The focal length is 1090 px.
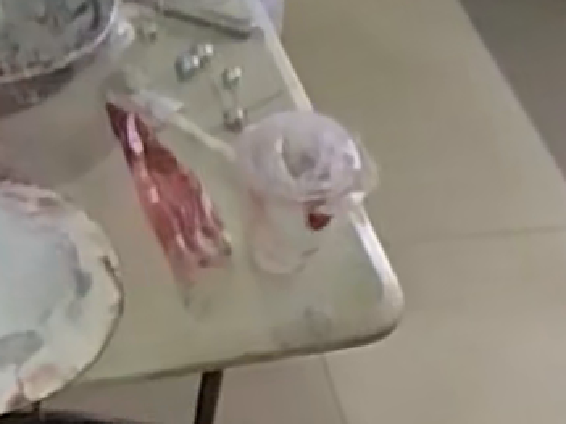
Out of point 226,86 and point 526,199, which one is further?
point 526,199

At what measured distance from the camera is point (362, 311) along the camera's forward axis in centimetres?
91.2

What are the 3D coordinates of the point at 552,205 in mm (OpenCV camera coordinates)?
(479, -11, 2001)

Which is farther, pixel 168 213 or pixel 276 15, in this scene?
pixel 276 15

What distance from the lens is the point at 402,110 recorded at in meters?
1.989

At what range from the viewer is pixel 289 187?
84.4 centimetres

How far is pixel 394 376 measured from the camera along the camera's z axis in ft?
6.318

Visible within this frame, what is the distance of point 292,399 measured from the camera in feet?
4.572

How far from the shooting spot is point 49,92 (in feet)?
3.309

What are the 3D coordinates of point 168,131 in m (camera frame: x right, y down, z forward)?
(-0.108, -0.076, 1.023)

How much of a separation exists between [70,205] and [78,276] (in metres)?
0.078

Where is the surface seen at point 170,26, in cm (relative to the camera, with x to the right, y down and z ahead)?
(-11.6, -19.1, 111.3)

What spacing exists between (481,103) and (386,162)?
19.9 cm

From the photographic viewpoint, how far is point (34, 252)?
889 mm

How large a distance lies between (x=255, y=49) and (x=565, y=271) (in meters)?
1.062

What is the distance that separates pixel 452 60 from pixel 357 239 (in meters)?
1.096

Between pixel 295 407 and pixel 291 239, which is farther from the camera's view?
pixel 295 407

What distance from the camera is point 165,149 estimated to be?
3.285ft

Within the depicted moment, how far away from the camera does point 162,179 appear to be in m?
0.971

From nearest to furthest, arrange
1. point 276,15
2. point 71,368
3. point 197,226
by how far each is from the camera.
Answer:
point 71,368 → point 197,226 → point 276,15

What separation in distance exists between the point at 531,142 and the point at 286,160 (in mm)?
1225

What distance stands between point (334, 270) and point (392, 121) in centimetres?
109.1

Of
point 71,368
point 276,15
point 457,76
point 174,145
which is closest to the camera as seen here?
point 71,368
